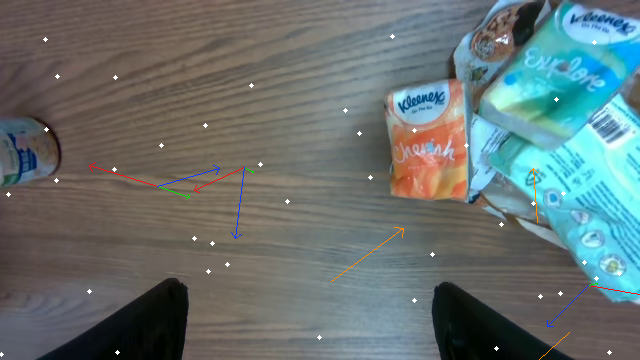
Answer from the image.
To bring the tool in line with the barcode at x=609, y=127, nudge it right.
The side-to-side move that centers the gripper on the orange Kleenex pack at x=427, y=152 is 7.1 centimeters to the right.
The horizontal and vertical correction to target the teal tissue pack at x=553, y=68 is 12.6 centimeters to the right and 5.3 centimeters up.
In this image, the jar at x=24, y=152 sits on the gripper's left.
